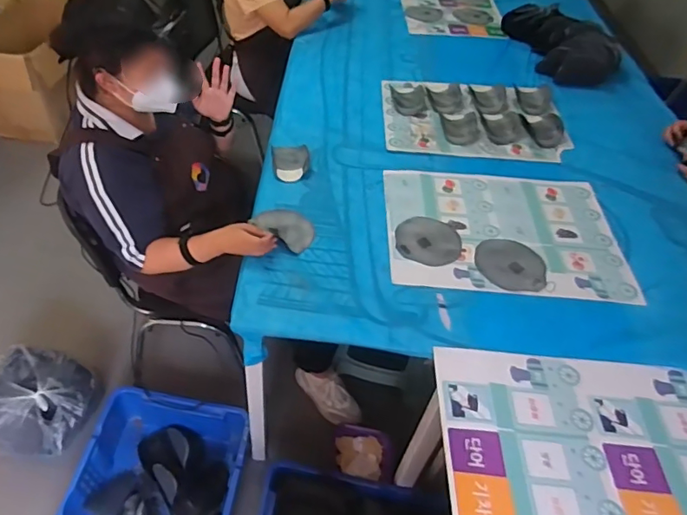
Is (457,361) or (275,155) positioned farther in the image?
(275,155)

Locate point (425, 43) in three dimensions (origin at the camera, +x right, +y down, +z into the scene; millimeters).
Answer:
(329, -877, 2082)

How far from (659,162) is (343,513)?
1.356m

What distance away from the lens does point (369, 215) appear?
1.307 m

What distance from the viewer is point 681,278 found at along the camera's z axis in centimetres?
125.8

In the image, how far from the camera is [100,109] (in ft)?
3.673

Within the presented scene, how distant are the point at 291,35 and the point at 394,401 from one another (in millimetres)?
1446

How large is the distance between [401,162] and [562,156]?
0.508 meters

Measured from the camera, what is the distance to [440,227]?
1285 mm

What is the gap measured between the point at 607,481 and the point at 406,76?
4.658 ft

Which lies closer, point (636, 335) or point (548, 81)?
point (636, 335)

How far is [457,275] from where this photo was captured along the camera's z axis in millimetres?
1175

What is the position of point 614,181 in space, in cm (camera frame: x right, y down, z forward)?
(75.6, -22.0, 152.4)

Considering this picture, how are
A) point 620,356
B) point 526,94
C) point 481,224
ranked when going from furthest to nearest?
1. point 526,94
2. point 481,224
3. point 620,356

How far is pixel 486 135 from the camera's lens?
159.9 centimetres

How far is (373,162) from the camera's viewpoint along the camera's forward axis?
1472 millimetres

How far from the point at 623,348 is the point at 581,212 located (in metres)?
0.397

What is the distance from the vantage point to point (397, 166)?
1464mm

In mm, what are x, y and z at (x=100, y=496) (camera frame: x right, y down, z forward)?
(-725, 708, 1481)

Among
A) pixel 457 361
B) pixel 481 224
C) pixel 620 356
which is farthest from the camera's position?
pixel 481 224

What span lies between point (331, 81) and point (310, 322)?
1.054m

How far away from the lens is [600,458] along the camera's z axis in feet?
3.133

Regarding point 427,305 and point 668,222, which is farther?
point 668,222
